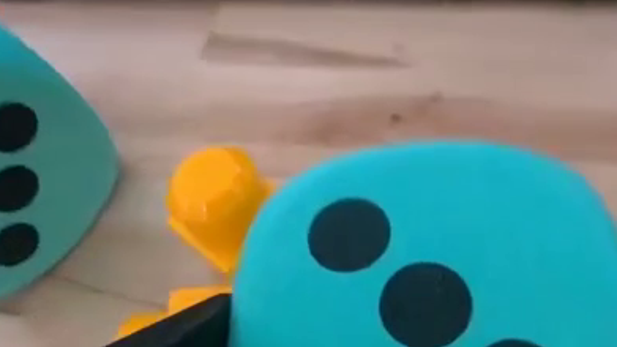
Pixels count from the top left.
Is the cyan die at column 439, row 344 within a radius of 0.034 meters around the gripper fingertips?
yes
